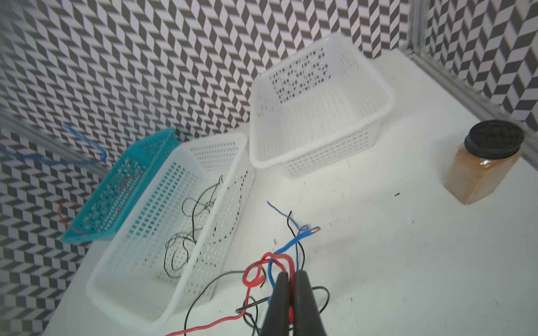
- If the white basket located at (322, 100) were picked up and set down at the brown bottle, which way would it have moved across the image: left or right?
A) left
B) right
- B
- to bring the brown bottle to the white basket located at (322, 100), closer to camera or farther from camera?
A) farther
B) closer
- A
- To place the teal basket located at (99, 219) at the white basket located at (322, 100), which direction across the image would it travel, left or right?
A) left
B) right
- B
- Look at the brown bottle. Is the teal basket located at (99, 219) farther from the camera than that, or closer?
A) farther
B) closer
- A
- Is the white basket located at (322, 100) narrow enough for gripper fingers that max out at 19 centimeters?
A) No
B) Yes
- A
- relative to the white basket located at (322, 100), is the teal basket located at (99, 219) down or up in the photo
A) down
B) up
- A
